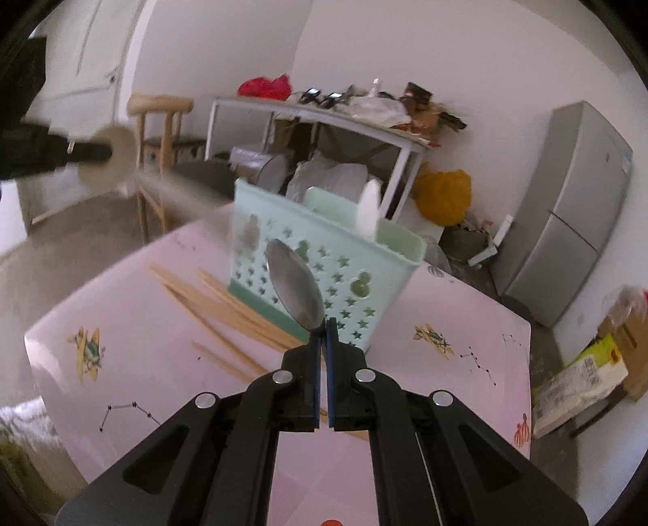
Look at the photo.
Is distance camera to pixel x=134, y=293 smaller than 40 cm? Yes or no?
Yes
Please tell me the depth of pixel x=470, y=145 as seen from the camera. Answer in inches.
About 61.4 in
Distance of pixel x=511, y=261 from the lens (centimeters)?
About 143.0 cm
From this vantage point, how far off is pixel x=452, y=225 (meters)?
About 1.584 m
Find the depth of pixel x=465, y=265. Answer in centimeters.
About 175.0 cm
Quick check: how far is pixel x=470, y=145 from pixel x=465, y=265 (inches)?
About 38.4 in
